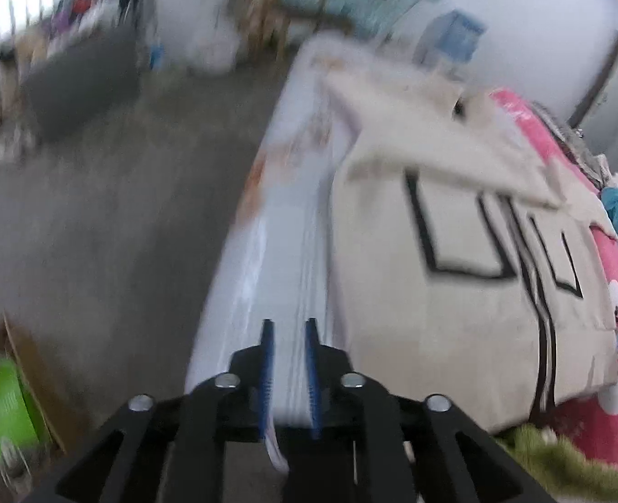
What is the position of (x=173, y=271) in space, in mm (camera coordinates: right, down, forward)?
(-352, 51, 669)

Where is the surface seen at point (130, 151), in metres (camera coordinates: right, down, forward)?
(-0.655, -0.379, 0.841)

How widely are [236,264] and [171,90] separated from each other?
136.1 cm

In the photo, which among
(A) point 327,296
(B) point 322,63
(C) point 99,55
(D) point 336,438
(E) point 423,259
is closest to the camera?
(D) point 336,438

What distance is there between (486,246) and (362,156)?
0.156 metres

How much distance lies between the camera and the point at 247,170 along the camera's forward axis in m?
0.907

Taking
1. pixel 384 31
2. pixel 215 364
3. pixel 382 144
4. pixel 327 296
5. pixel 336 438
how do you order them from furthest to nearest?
pixel 384 31 > pixel 382 144 > pixel 327 296 > pixel 215 364 > pixel 336 438

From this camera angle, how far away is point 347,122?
0.969ft

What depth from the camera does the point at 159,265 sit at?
0.666 metres

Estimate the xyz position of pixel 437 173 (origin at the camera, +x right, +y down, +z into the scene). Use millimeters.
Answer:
(142, -86, 278)

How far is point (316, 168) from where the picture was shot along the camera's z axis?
0.252m

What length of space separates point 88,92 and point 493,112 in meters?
1.508

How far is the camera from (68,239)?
2.028 feet

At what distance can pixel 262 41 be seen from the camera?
1391mm

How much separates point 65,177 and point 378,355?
114.4 centimetres

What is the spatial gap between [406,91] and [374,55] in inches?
10.35

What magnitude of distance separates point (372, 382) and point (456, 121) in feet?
1.541

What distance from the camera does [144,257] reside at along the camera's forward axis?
2.183 ft

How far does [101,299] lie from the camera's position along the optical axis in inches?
22.59

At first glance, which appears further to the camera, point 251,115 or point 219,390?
point 251,115

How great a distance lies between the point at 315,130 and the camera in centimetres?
28.8

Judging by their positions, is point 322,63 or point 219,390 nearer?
point 219,390

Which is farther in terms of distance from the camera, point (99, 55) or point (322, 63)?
point (99, 55)
